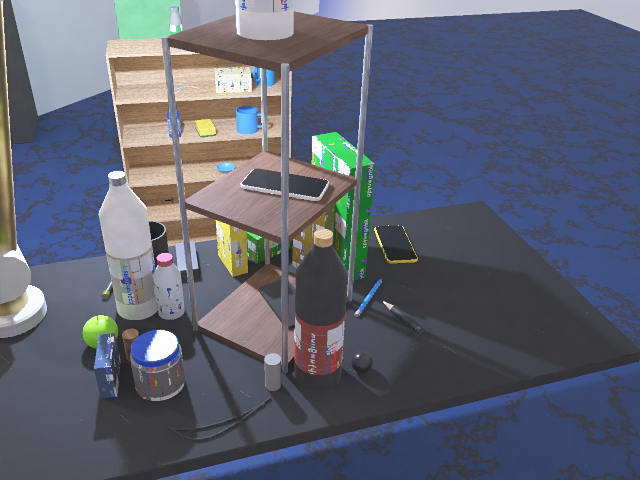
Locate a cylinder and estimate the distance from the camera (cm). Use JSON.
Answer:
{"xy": [272, 371], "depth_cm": 109.1}

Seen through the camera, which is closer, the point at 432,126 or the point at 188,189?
the point at 188,189

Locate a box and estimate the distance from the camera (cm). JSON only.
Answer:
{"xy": [107, 365], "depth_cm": 105.7}

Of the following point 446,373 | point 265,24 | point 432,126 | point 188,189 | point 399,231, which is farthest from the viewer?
point 432,126

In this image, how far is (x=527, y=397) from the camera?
1.969m

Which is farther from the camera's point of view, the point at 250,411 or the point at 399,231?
the point at 399,231

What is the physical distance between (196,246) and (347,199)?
43.1 centimetres

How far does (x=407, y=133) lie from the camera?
3662 mm

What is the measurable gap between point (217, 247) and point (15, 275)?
18.30 inches

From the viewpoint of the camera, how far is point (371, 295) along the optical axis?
134.4cm

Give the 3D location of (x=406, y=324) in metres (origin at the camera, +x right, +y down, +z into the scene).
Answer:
(0.179, 0.175, 1.281)

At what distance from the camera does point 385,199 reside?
2.998 m

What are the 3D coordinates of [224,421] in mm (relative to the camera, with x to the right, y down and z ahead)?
(-162, 309, 1053)

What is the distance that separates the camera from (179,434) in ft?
3.371

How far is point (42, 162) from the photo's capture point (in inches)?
126.28

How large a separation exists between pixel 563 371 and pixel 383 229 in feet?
1.847

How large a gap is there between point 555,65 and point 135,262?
4.488 meters

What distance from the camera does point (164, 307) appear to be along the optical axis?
1253mm

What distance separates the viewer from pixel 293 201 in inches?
43.16
